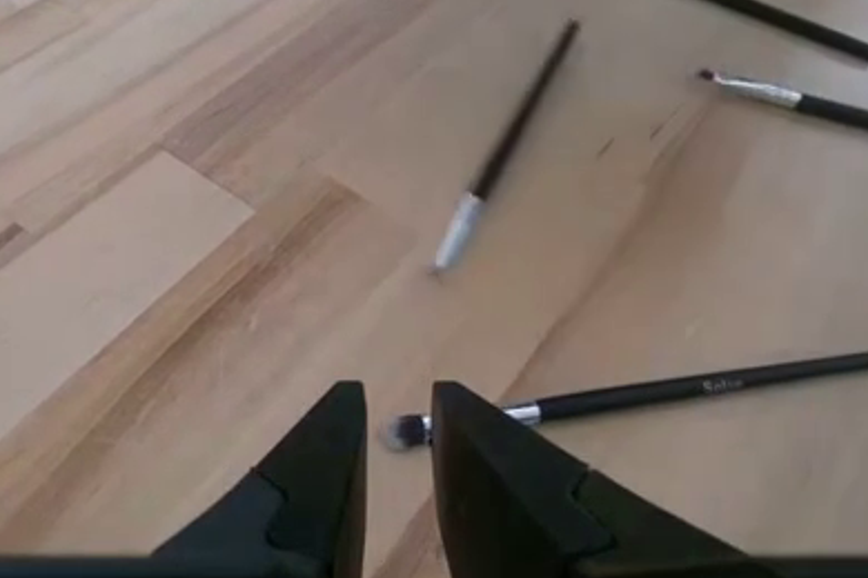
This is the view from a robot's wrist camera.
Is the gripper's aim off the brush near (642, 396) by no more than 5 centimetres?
no
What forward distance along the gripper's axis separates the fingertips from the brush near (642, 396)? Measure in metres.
0.073 metres
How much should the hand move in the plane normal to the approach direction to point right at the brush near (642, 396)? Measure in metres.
0.071 metres right, then 0.035 metres down
